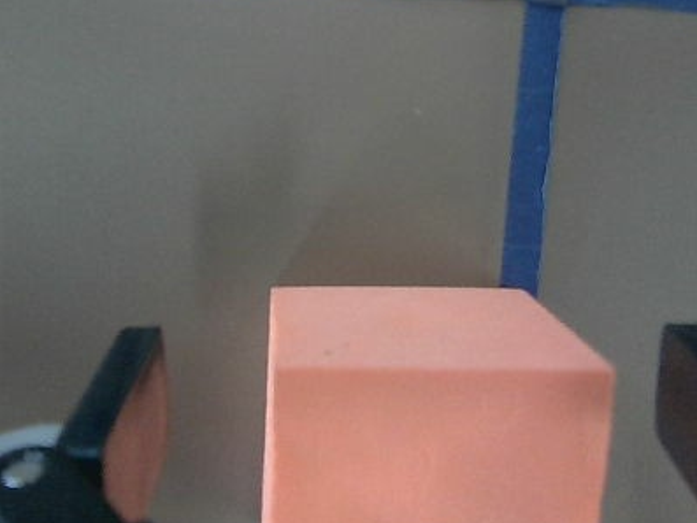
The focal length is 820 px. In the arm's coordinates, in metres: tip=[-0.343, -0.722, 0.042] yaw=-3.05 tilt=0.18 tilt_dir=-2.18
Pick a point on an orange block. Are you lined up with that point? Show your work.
Orange block: at (438, 416)
Going straight down, the gripper lands at: (409, 349)
Gap right in the picture ≈ 0.001 m
Gap up in the picture ≈ -0.006 m
Picture right, in the arm's axes = (cos(yaw), sin(yaw)) = (cos(-3.05), sin(-3.05)) = (-0.996, -0.091)
Picture up, in the arm's axes = (-sin(yaw), cos(yaw)) = (0.091, -0.996)
Move = gap right × picture right + gap up × picture up = 0.001 × (-0.996, -0.091) + (-0.006) × (0.091, -0.996) = (-0.002, 0.006) m
New position = tip + move = (-0.343, -0.722) + (-0.002, 0.006) = (-0.345, -0.716) m
Length of the move = √((-0.002)² + 0.006²) = 0.006 m
Lined up (within 0.02 m)? 0.006 < 0.02, so yes
